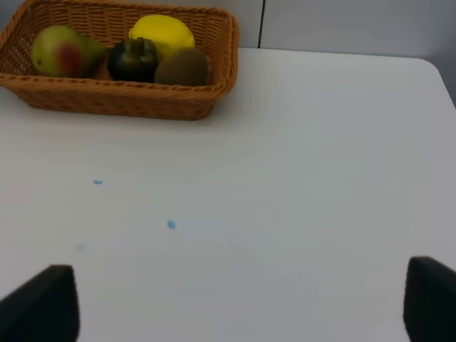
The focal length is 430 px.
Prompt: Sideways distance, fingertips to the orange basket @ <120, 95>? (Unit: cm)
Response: 13.0 left

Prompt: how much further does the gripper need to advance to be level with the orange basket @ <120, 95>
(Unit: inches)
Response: 16.3

